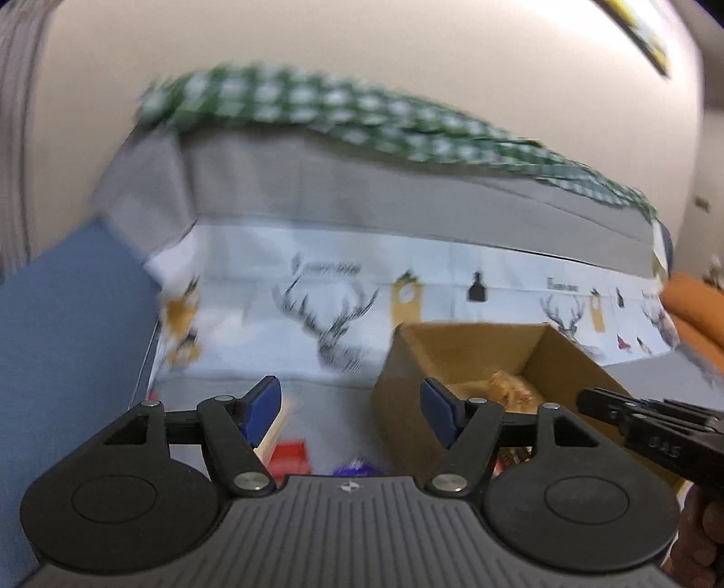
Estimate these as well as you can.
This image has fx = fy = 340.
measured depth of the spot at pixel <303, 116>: 49.4 centimeters
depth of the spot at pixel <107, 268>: 32.1 centimeters
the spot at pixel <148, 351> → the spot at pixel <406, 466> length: 35.5 centimeters
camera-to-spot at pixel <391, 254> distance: 61.9 centimeters
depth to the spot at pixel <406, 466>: 33.3 centimeters
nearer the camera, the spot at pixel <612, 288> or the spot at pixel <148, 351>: the spot at pixel <148, 351>
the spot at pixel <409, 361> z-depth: 35.2 centimeters
